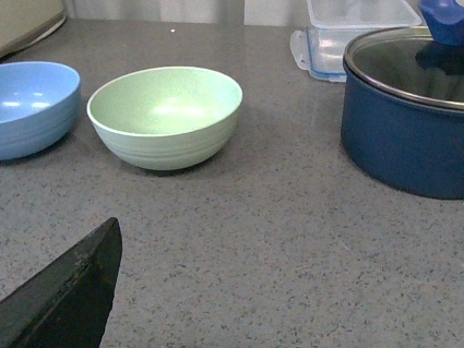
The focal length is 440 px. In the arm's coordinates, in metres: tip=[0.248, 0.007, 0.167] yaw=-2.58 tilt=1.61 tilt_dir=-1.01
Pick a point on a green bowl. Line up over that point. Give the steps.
Green bowl: at (159, 117)
Where the gripper would land: below the image
Gap right in the image ~ -0.105 m
Gap up in the image ~ 0.304 m
Image right, in the arm's axes = (cos(yaw), sin(yaw)) = (cos(-2.58), sin(-2.58)) = (-0.846, -0.533)
Image up, in the arm's axes = (-sin(yaw), cos(yaw)) = (0.533, -0.846)
Move = gap right * image right + gap up * image up = -0.105 * (-0.846, -0.533) + 0.304 * (0.533, -0.846) = (0.251, -0.201) m
Target = tip + move = (0.248, 0.007) + (0.251, -0.201) = (0.499, -0.194) m
Distance to move = sqrt(0.251**2 + (-0.201)**2) = 0.322 m
Already lined up (within 0.02 m)? 0.322 >= 0.02, so no
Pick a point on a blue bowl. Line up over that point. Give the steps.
Blue bowl: at (4, 111)
Where the gripper would land: below the image
Gap right in the image ~ -0.265 m
Gap up in the image ~ 0.315 m
Image right, in the arm's axes = (cos(yaw), sin(yaw)) = (cos(-2.58), sin(-2.58)) = (-0.846, -0.533)
Image up, in the arm's axes = (-sin(yaw), cos(yaw)) = (0.533, -0.846)
Move = gap right * image right + gap up * image up = -0.265 * (-0.846, -0.533) + 0.315 * (0.533, -0.846) = (0.392, -0.125) m
Target = tip + move = (0.248, 0.007) + (0.392, -0.125) = (0.640, -0.118) m
Distance to move = sqrt(0.392**2 + (-0.125)**2) = 0.411 m
Already lined up (within 0.02 m)? 0.411 >= 0.02, so no
